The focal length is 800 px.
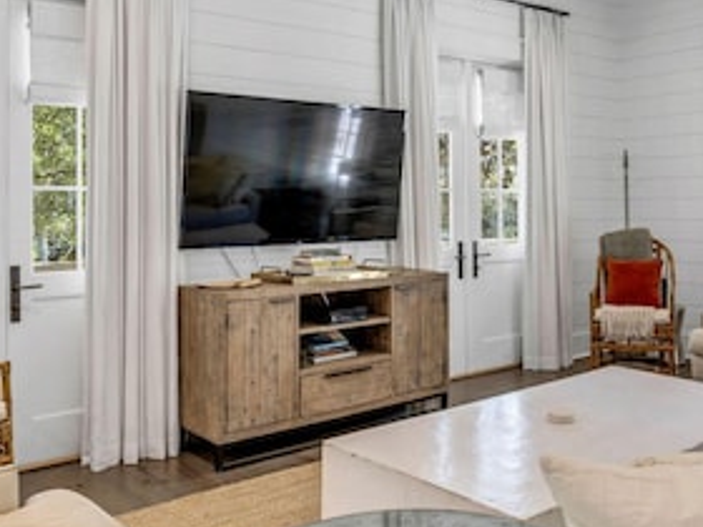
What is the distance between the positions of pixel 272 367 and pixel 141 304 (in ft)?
2.32

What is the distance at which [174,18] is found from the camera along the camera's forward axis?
410 cm

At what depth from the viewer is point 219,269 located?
4.43m

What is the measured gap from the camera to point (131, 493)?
3683 millimetres

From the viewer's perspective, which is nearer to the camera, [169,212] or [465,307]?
[169,212]

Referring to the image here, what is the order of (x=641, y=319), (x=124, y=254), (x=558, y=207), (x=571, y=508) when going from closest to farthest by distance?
(x=571, y=508), (x=124, y=254), (x=641, y=319), (x=558, y=207)

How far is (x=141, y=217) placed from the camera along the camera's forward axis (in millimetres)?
4050

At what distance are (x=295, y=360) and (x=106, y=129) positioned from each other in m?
1.44

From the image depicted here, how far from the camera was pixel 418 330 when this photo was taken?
461 cm

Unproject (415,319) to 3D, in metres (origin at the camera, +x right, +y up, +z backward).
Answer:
(0.38, -0.32, -4.60)

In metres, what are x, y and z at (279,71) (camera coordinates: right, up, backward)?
(-0.39, 1.09, -4.54)

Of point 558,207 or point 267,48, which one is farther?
point 558,207

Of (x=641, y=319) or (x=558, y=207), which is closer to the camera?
(x=641, y=319)

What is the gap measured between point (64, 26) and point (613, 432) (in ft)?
10.4

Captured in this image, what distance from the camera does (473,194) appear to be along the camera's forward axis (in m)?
5.56

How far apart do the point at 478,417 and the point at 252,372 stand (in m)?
1.36

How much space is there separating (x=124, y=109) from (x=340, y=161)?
122cm

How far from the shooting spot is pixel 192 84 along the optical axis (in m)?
4.25

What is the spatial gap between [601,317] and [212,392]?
246 cm

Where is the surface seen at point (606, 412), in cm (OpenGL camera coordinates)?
(99, -57, -301)

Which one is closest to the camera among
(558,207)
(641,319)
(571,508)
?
(571,508)

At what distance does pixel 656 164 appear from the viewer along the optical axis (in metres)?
6.04

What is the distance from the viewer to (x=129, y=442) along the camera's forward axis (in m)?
4.05
